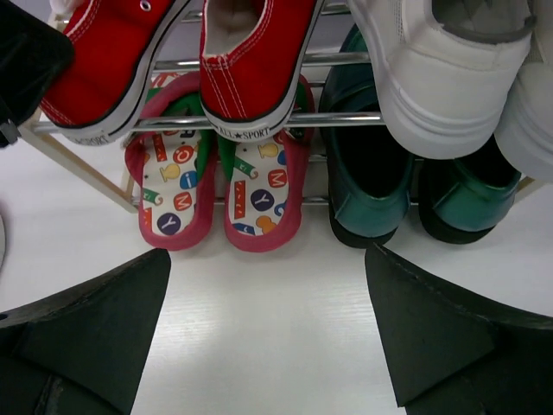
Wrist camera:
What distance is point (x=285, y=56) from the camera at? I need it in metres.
0.214
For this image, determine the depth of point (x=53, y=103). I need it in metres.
0.209
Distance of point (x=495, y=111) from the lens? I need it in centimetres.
19.4
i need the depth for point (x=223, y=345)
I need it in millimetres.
378
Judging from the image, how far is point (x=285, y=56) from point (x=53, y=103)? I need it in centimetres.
14.7
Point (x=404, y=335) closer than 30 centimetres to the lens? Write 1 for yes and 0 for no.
1
